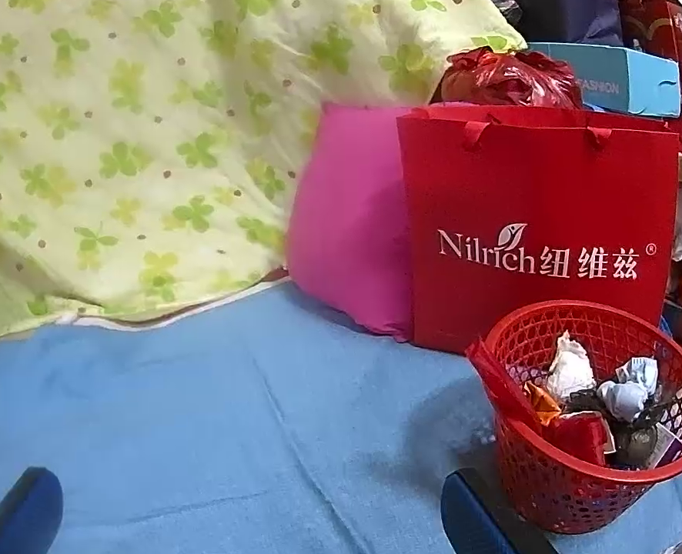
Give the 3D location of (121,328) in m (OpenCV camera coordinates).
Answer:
(-0.434, 0.096, 0.860)

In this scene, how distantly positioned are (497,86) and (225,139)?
73.1cm

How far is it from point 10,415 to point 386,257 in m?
0.669

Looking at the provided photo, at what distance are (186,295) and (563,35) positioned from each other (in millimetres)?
953

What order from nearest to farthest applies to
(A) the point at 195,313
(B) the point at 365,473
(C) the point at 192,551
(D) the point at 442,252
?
(C) the point at 192,551
(B) the point at 365,473
(D) the point at 442,252
(A) the point at 195,313

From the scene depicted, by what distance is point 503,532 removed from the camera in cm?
8.2

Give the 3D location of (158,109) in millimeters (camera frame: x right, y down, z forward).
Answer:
(-435, -432, 1068)

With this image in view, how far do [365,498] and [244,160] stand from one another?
0.911 metres

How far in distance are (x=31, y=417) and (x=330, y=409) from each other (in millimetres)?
498

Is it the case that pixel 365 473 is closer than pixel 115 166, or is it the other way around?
pixel 365 473

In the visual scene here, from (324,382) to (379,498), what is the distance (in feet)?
0.740

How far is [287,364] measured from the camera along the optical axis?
0.694 metres

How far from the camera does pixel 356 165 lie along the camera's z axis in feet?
2.487

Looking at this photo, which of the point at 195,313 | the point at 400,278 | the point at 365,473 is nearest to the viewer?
the point at 365,473

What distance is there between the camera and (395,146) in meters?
0.705

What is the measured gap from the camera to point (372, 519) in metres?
0.414

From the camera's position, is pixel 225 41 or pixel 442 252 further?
pixel 225 41

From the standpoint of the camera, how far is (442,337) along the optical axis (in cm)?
65.5

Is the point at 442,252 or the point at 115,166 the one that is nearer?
the point at 442,252

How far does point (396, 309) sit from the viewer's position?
70.8cm

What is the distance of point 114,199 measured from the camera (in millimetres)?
1048

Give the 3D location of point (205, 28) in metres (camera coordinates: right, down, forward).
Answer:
(-0.311, -0.650, 1.061)

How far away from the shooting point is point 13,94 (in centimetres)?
90.8
